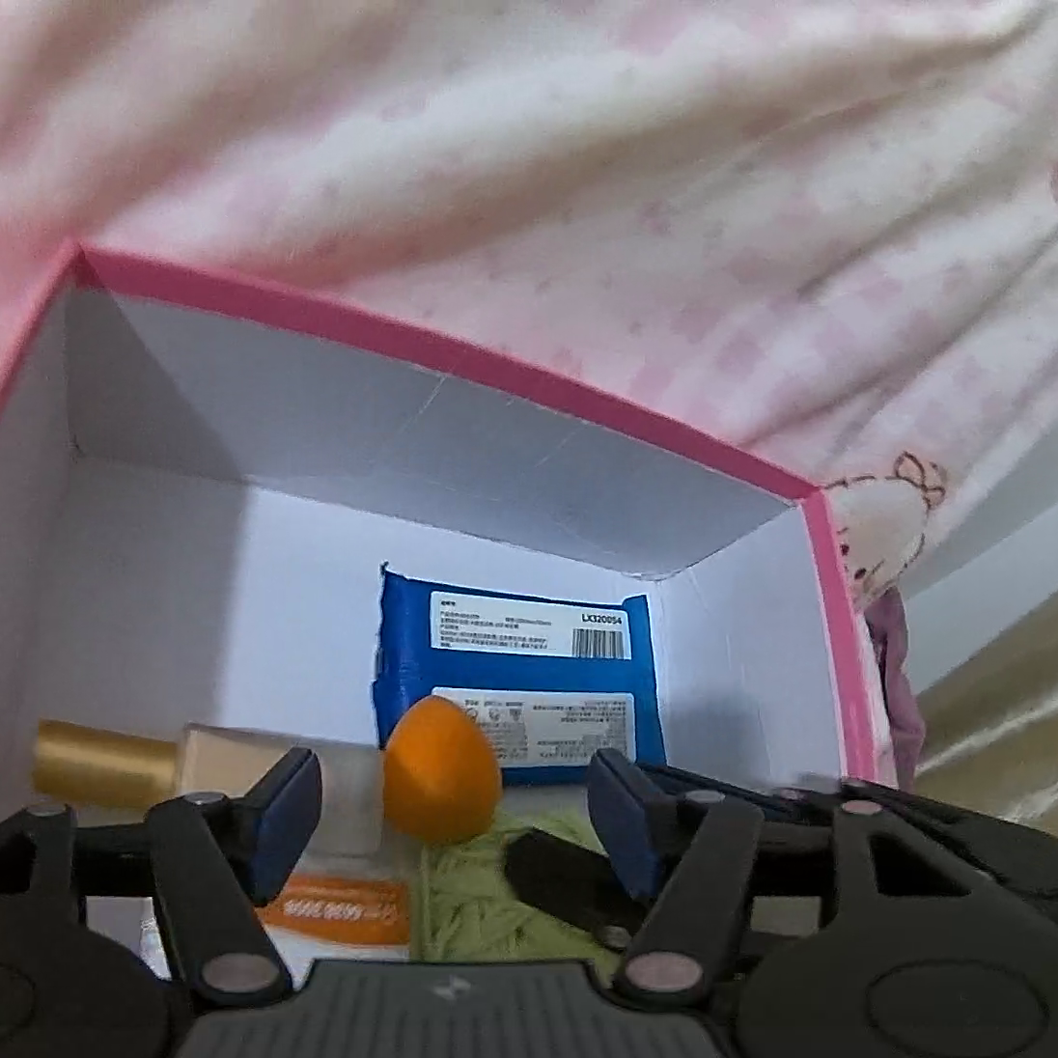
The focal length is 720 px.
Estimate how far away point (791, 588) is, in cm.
27.4
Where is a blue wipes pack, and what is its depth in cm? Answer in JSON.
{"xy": [523, 667], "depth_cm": 28.4}
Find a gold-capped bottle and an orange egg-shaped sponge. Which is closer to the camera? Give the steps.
Gold-capped bottle: pixel (123, 764), depth ≈ 19.7 cm
Orange egg-shaped sponge: pixel (443, 783), depth ≈ 22.5 cm
Depths: 19.7 < 22.5
Answer: gold-capped bottle
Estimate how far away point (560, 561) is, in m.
0.33
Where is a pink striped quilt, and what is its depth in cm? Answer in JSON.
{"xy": [538, 175], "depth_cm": 19.3}
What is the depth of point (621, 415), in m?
0.23
